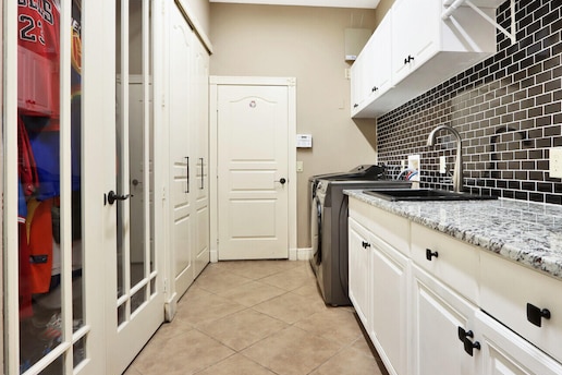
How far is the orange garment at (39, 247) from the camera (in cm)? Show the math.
Endpoints: (39, 201), (39, 294)
Real span ≈ 30.5 cm
Span in the image = 294 − 201 = 93 px
Focal length ≈ 340 px
Distance = focal length × real span ÷ span in the image = 340 × 30.5 ÷ 93 = 111.5 cm
